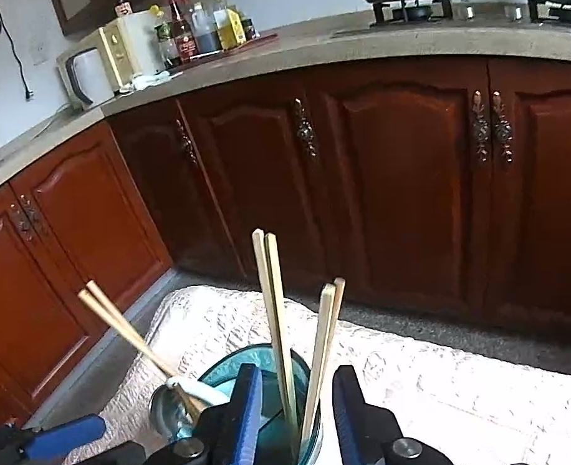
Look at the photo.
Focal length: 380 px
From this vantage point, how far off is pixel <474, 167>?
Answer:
approx. 72.1 cm
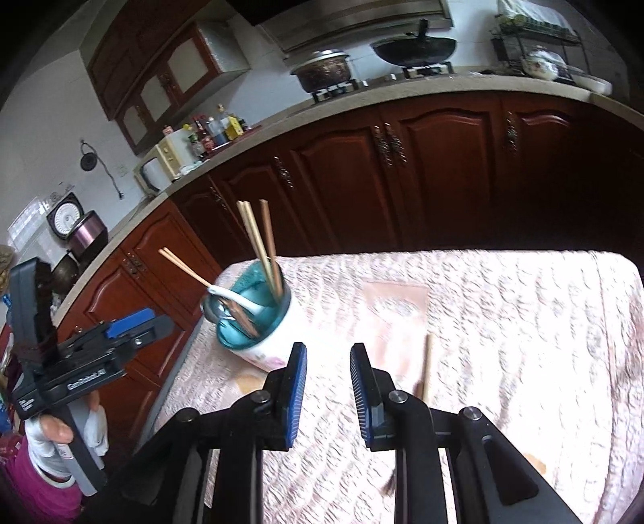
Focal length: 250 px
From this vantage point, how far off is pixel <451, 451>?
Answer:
approx. 6.1 cm
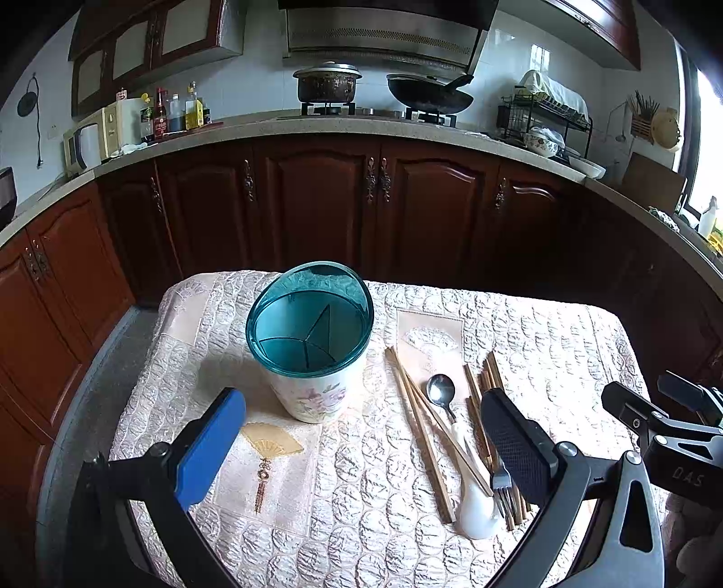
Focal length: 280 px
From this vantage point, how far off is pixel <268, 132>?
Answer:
approx. 67.2 cm
